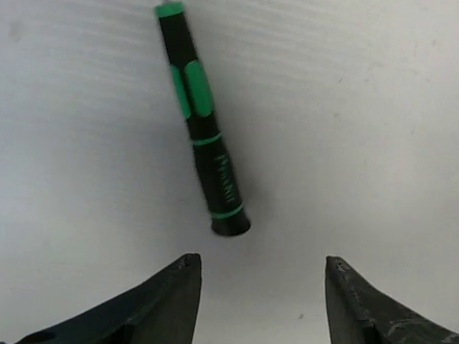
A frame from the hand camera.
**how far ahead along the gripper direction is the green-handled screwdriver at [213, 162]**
Approx. 4.3cm.

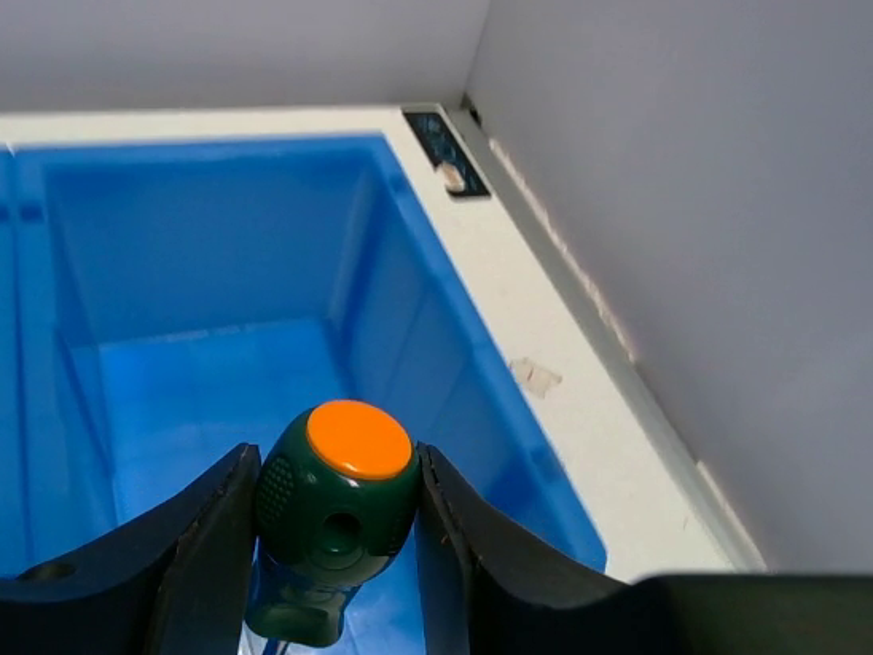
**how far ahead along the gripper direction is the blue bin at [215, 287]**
Approx. 15.4cm.

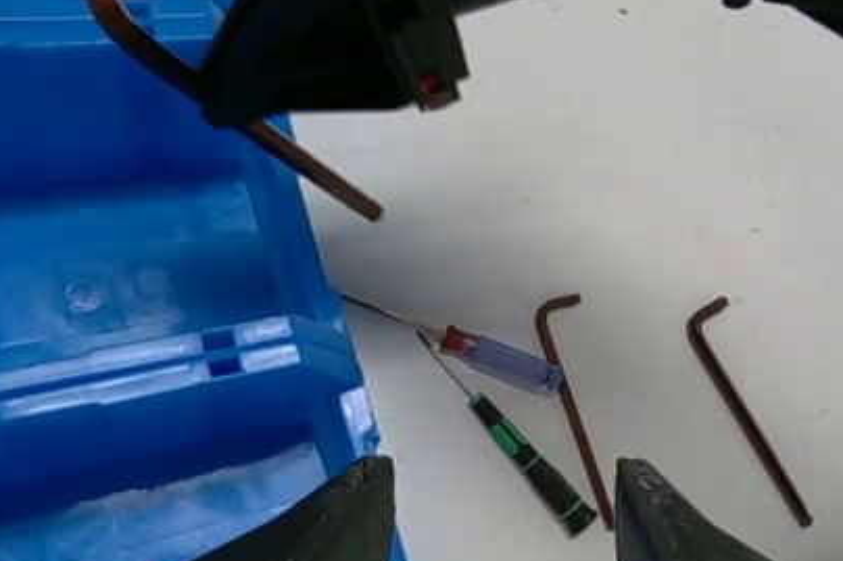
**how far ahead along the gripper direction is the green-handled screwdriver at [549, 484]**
Approx. 17.1cm.

